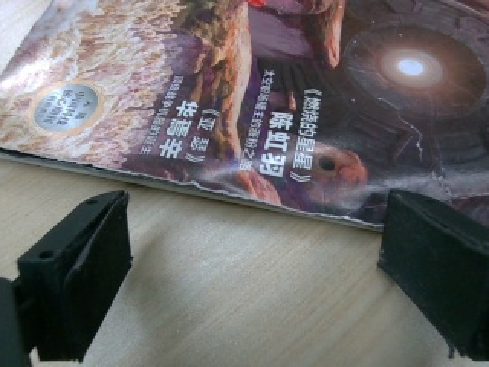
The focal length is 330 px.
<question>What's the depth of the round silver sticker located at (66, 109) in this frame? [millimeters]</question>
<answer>I'd estimate 122 millimeters.</answer>
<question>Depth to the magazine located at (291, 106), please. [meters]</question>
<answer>0.120 meters or so.</answer>
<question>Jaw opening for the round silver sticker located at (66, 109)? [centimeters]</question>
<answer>Around 1.7 centimeters across.</answer>
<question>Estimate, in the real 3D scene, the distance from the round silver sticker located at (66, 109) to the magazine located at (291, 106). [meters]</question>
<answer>Around 0.082 meters, point to point.</answer>
